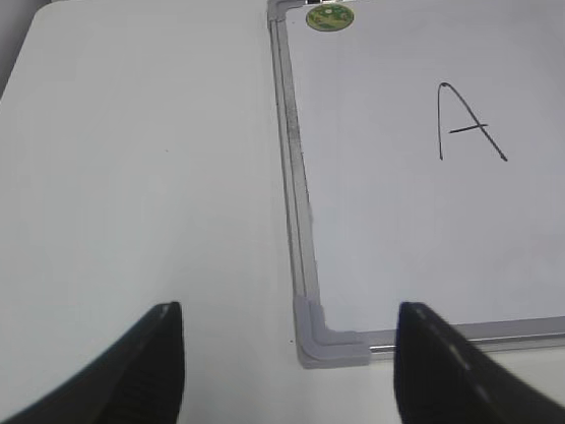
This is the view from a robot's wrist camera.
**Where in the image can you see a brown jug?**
not in frame

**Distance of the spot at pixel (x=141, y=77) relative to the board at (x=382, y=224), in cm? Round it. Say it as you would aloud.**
thirty-two centimetres

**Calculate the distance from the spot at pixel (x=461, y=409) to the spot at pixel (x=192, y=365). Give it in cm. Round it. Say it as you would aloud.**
twenty-nine centimetres

